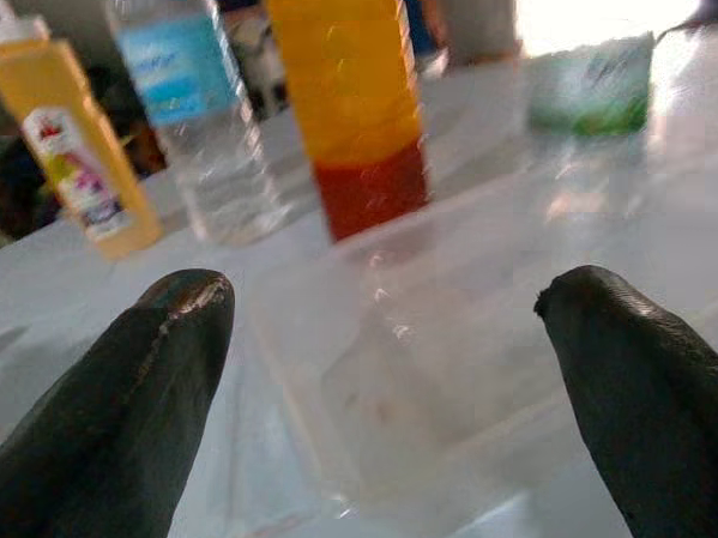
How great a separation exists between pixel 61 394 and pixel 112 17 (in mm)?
290

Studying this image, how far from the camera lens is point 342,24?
21.3 centimetres

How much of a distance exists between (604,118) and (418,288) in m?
0.12

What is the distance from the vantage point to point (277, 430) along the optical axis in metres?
0.18

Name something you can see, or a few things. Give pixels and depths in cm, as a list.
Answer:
- container (418, 376): 18.3 cm
- juice bottle (353, 101): 22.9 cm

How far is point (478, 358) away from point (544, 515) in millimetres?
64

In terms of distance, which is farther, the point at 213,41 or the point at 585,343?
the point at 213,41

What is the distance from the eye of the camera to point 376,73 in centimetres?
22.4

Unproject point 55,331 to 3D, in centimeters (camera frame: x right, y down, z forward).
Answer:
(-18.5, 3.8, 29.5)

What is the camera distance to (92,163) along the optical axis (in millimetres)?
338

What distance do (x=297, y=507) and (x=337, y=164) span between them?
15.8 cm

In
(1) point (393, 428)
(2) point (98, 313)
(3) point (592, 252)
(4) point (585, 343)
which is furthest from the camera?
(2) point (98, 313)

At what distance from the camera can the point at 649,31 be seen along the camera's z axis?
0.687 ft

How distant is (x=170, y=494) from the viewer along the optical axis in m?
0.07

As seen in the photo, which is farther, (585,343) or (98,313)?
(98,313)

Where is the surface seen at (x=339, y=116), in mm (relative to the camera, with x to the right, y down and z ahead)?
(-9, -73, 233)

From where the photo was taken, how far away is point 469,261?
0.795 ft

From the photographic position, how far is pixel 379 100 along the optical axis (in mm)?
230
